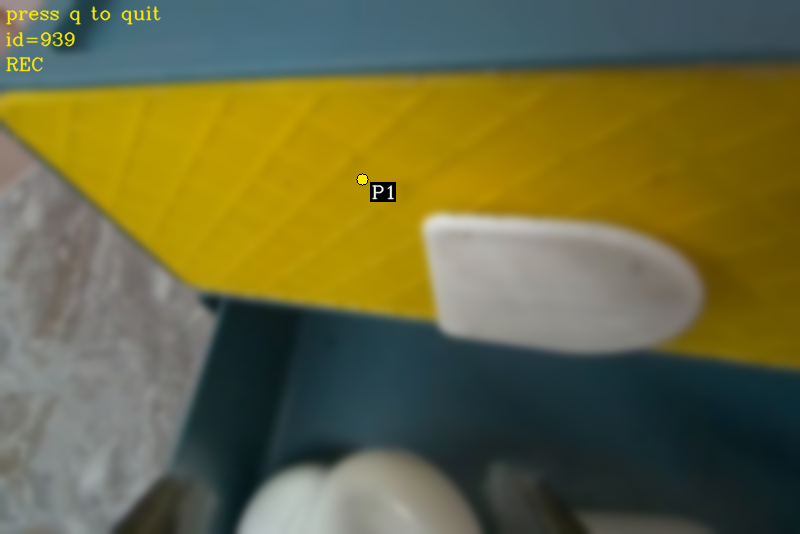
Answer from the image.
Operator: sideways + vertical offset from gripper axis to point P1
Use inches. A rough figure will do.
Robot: Right: 0 inches and up: 2 inches.
